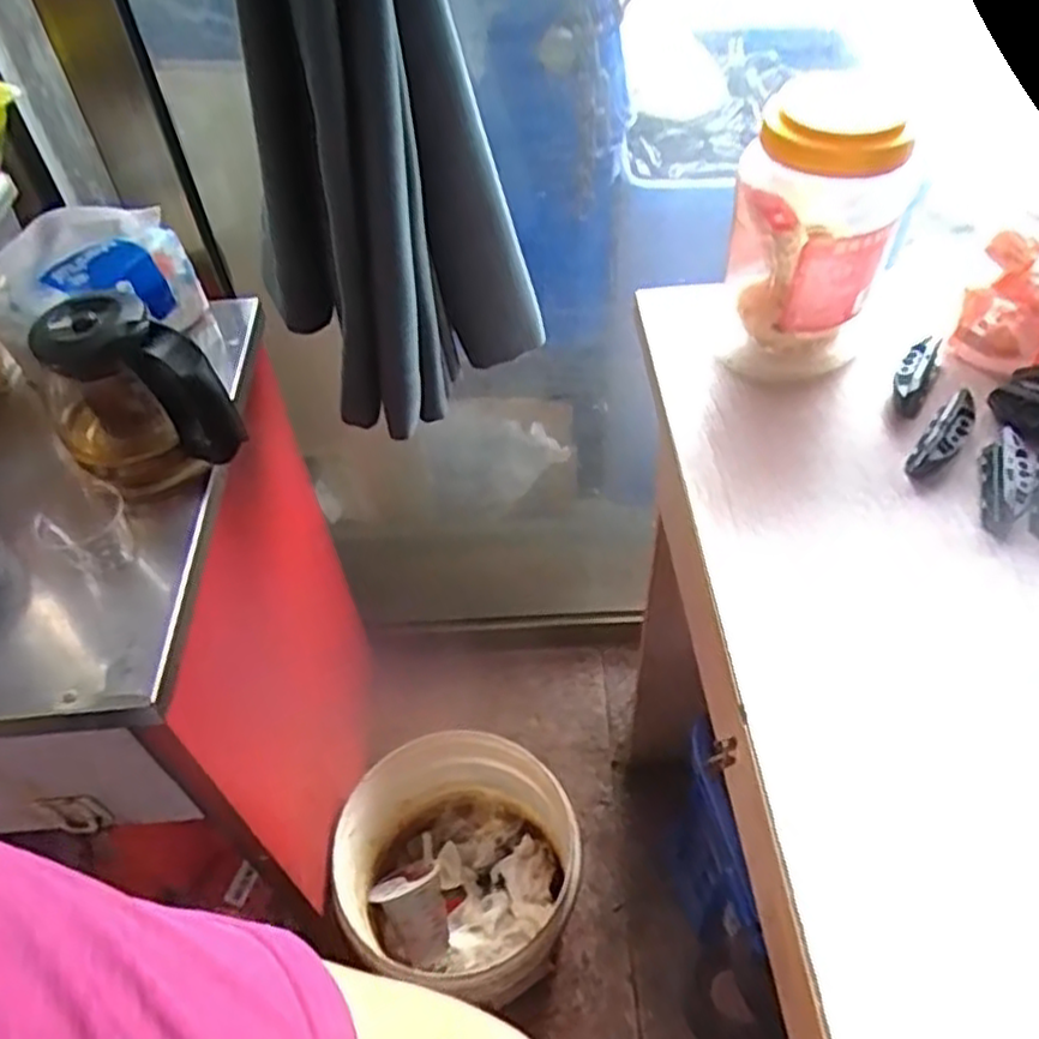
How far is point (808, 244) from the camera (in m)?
0.486
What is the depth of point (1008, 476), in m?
0.473
